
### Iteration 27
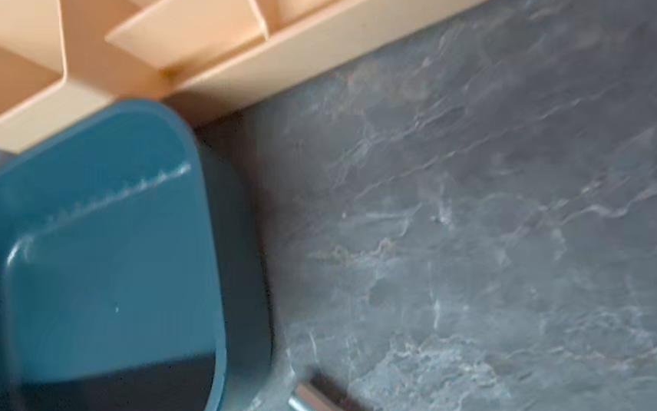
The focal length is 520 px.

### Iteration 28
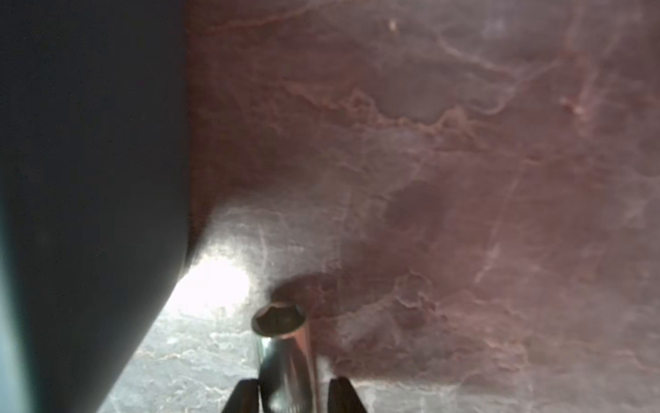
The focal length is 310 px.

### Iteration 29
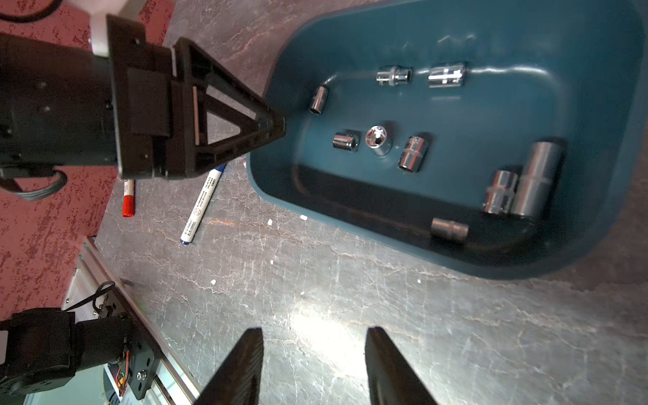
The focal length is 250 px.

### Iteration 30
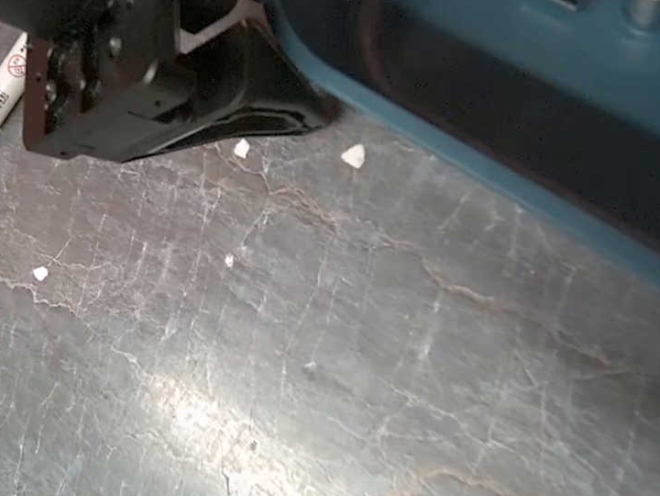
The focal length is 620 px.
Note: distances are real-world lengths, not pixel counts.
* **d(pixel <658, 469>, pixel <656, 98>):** 4.1 inches.
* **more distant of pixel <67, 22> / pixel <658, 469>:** Pixel <658, 469>.
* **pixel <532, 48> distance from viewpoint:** 8.8 inches.
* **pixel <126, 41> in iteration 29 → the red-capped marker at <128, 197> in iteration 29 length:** 18.2 inches.
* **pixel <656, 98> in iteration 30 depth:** 8.2 inches.
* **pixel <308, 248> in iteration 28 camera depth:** 3.6 inches.
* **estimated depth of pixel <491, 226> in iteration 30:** 8.7 inches.
